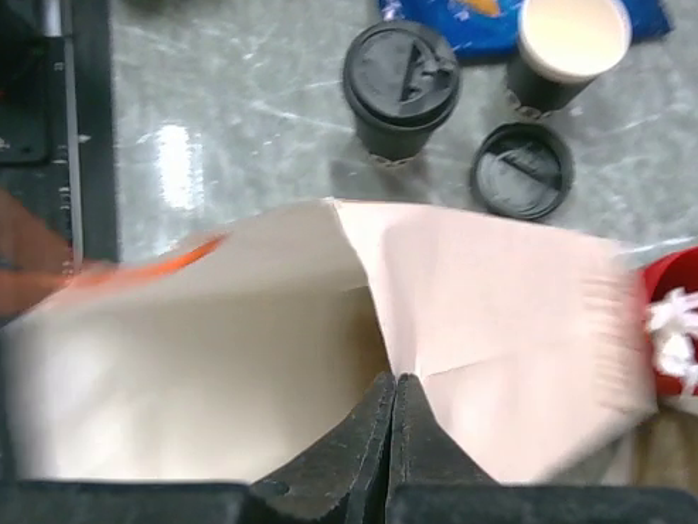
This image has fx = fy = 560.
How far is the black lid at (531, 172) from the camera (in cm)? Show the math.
Real size ≈ 9.4 cm
Edge pixels: (474, 163), (573, 179)
Apparent size = √((573 − 474)² + (179 − 163)²) = 100 px
Distance = focal length × real size / apparent size = 560 × 9.4 / 100 = 52.6 cm
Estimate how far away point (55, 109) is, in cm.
48.2
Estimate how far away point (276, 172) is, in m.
0.502
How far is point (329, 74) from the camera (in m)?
0.521
